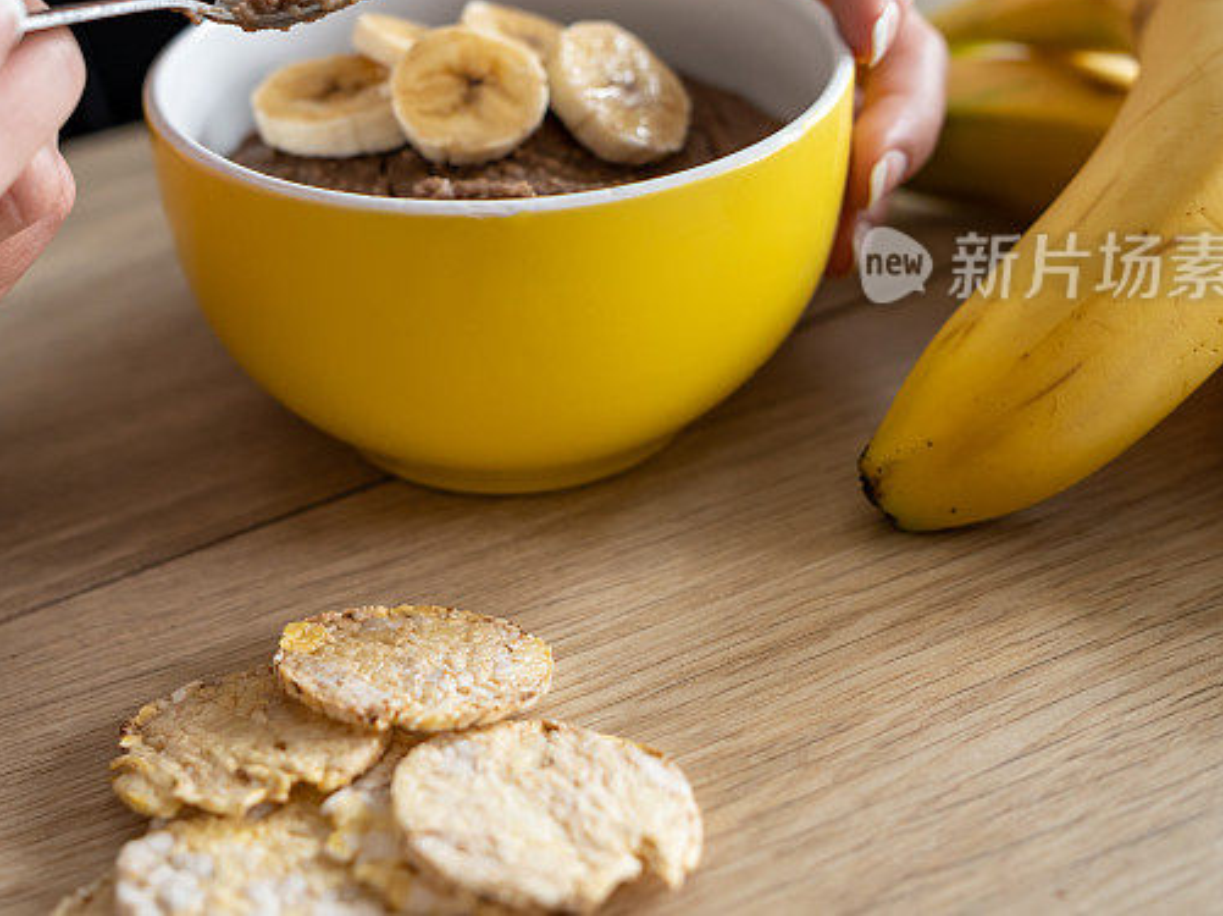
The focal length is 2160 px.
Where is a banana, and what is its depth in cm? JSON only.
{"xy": [1158, 169], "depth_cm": 43.3}
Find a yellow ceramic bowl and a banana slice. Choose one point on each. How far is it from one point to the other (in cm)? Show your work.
Yellow ceramic bowl: at (518, 272), depth ≈ 41.6 cm
Banana slice: at (467, 96), depth ≈ 47.8 cm
Offset in the image plane ≈ 4.0 cm
Depth offset = 47.8 - 41.6 = 6.2 cm
Total distance = √(offset in the image plane² + depth offset²) = √(4.0² + 6.2²) = 7.4 cm
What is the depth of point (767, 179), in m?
0.427
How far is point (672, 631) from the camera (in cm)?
42.1
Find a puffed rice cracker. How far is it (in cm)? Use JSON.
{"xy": [545, 814], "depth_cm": 37.4}
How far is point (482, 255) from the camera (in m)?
0.414
